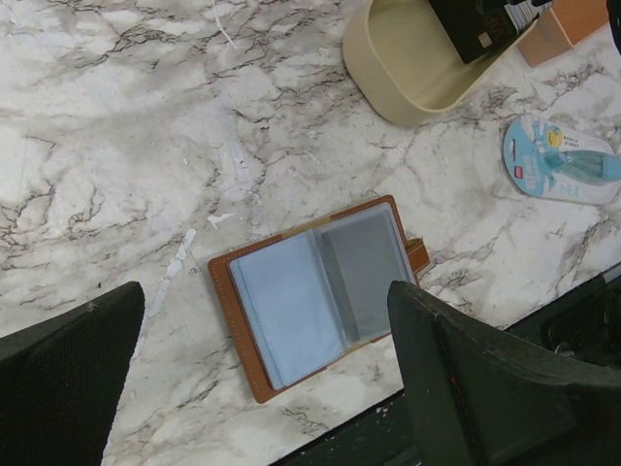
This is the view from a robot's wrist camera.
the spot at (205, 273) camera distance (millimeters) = 280
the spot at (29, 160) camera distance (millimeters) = 240
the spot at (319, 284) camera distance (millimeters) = 305
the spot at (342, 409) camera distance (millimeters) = 318
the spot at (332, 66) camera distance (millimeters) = 333
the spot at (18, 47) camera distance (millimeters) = 242
